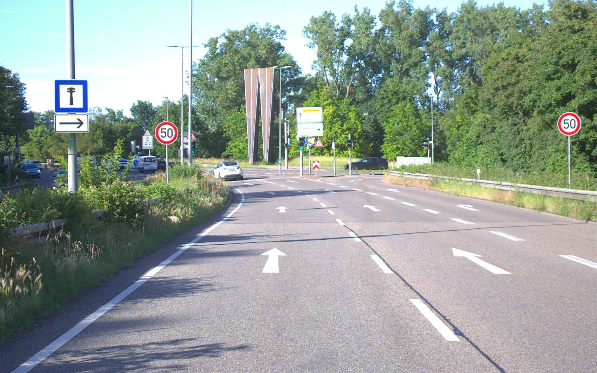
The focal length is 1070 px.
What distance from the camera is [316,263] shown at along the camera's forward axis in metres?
17.2

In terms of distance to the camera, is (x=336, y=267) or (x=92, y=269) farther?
(x=336, y=267)

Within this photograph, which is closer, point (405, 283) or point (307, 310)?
point (307, 310)

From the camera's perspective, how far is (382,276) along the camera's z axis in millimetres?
15187

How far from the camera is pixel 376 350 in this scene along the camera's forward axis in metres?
9.09

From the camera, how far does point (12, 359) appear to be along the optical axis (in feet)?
27.9

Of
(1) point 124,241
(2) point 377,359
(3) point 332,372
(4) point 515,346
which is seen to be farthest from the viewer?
(1) point 124,241

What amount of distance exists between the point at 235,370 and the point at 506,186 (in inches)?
1428

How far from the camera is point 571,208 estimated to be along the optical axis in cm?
3266

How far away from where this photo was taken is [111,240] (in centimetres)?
1694

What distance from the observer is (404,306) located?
39.1ft

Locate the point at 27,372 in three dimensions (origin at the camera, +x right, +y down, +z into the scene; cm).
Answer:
(-201, 141, 797)

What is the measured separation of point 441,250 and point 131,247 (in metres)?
5.80

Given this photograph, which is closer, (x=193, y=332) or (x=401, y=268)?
(x=193, y=332)

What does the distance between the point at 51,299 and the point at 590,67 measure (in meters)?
37.5

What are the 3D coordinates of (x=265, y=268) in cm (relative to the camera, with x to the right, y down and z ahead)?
(-48, 129, 1617)

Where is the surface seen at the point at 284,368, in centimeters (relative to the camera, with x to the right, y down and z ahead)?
(-10, 142, 821)

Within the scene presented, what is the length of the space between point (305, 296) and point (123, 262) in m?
4.05

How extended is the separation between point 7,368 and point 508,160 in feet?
168

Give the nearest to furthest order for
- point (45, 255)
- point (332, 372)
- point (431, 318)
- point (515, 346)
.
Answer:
point (332, 372)
point (515, 346)
point (431, 318)
point (45, 255)

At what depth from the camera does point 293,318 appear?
10.9 metres

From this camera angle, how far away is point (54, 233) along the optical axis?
15.4m

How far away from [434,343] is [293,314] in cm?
214
